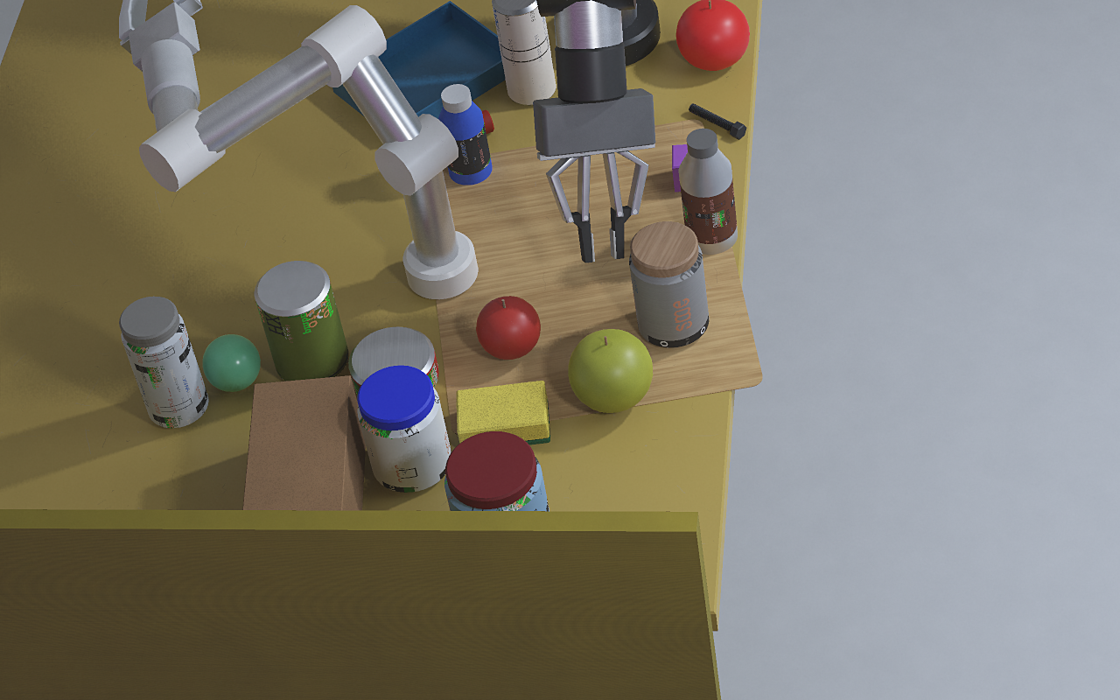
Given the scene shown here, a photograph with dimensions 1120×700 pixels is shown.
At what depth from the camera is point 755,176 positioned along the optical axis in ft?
11.702

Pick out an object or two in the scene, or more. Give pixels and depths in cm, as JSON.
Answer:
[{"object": "bolt", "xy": [720, 122], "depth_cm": 267.5}, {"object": "bottle", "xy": [465, 136], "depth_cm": 262.0}]

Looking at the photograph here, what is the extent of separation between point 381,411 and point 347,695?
0.889 ft

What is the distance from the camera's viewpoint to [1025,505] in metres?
3.118

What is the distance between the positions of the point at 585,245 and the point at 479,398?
0.178 meters

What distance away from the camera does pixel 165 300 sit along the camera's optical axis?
2.417 metres

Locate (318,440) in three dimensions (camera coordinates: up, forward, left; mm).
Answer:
(-83, 2335, 222)

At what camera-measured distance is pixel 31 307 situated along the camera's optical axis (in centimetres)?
262.4

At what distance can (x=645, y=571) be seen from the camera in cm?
203.8

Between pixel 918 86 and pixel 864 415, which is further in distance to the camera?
pixel 918 86

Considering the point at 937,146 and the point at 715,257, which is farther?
the point at 937,146

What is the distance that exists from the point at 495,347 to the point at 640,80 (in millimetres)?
437

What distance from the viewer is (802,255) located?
3.451m

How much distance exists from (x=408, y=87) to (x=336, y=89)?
79mm

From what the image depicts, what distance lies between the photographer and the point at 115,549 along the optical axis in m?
2.086

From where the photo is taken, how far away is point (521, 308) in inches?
96.96

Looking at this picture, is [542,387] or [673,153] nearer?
[542,387]

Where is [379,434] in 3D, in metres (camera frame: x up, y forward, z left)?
(-0.078, 2.333, 0.166)
